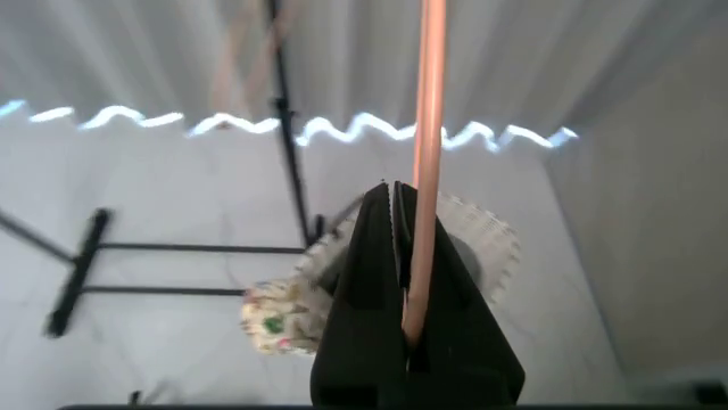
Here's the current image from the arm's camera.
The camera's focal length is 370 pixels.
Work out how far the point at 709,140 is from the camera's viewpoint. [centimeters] 90.6 cm
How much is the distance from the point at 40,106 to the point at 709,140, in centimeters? 216.3 cm
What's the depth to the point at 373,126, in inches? 59.0 in
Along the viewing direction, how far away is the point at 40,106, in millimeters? 1391 mm
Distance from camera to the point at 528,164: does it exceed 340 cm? No
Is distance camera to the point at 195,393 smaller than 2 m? Yes
